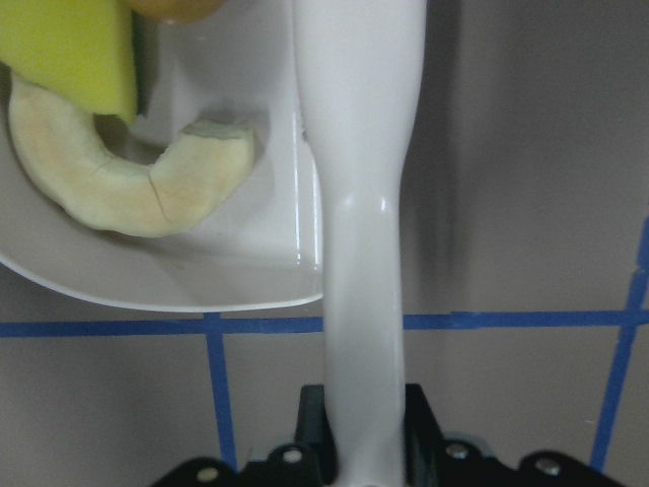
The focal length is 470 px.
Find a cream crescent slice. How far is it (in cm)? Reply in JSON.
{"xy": [106, 192], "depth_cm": 21.5}
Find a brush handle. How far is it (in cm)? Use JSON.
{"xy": [359, 50], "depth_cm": 13.7}
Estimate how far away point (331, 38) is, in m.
0.138
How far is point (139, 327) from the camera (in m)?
0.273
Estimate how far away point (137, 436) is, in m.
0.303
